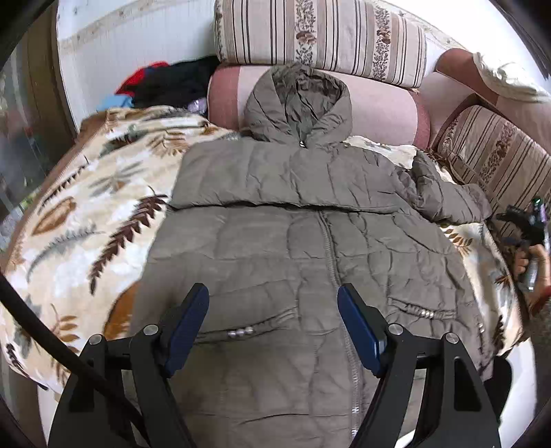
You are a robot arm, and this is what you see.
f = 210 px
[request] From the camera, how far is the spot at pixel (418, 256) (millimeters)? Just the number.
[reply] 279
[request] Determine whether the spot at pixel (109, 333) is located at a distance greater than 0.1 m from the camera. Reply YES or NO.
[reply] YES
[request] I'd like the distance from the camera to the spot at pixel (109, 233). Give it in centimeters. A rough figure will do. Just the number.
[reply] 29
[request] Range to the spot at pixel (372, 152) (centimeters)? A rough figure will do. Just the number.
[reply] 46
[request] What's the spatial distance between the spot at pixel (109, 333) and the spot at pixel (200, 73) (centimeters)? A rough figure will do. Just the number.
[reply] 77
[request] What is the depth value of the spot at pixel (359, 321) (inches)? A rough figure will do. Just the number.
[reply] 3
